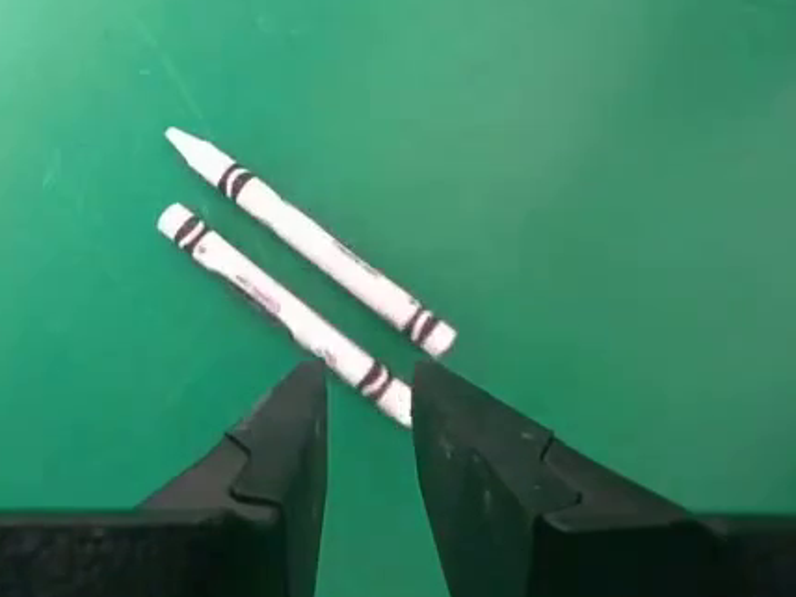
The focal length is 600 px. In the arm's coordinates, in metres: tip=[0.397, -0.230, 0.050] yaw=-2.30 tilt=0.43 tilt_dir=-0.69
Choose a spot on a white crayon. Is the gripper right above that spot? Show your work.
White crayon: at (391, 302)
Going straight down, the gripper lands at: (359, 369)
Offset right in the image: about 0.008 m
Offset up in the image: about 0.017 m
Image right, in the arm's axes = (cos(yaw), sin(yaw)) = (cos(-2.30), sin(-2.30)) = (-0.666, -0.746)
Image up, in the arm's axes = (-sin(yaw), cos(yaw)) = (0.746, -0.666)
Move = offset right * image right + offset up * image up = 0.008 * (-0.666, -0.746) + 0.017 * (0.746, -0.666) = (0.007, -0.017) m
New position = tip + move = (0.397, -0.230) + (0.007, -0.017) = (0.404, -0.247) m
Length of the move = sqrt(0.007^2 + (-0.017)^2) = 0.018 m
Lined up (within 0.02 m)? 0.018 < 0.02, so yes
